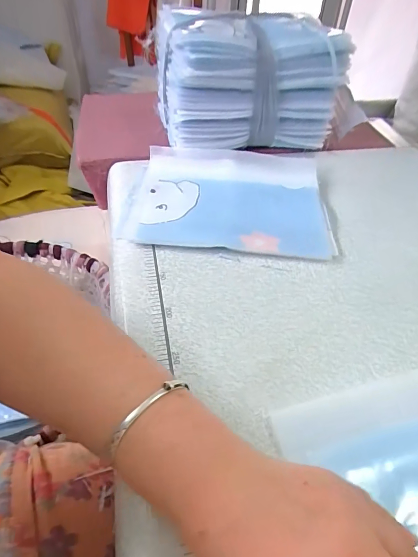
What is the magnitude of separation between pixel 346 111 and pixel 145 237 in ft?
1.211

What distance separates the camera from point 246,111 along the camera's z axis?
19.85 inches

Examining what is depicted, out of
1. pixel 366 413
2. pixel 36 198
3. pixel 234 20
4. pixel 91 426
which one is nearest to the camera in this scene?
pixel 91 426

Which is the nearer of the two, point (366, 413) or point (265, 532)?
point (265, 532)

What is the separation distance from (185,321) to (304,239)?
17.7cm

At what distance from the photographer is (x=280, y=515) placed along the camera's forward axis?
0.174 m

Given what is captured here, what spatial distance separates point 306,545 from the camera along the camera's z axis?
16.5 cm

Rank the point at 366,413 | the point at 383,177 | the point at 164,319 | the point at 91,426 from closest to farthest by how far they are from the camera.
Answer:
the point at 91,426
the point at 366,413
the point at 164,319
the point at 383,177

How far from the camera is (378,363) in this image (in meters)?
0.304

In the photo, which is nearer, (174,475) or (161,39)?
(174,475)

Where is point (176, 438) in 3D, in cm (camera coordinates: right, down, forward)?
(-1.8, 8.9, 19.6)

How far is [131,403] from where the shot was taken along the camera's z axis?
0.206 m

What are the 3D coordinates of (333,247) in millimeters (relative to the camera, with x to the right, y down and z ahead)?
(143, -35, 410)

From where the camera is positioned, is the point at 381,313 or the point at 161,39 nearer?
the point at 381,313

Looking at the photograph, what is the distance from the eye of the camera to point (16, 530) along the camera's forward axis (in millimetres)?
298

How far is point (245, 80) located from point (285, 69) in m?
0.056

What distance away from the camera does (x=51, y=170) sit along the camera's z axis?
1.615 meters

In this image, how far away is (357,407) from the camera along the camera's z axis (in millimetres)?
272

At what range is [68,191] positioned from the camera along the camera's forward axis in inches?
58.90

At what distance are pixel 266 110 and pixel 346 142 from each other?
159 millimetres

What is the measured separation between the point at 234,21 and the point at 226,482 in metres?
0.548

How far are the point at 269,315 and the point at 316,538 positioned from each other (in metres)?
0.197

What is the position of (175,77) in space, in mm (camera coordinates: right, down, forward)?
(-43, -253, 467)
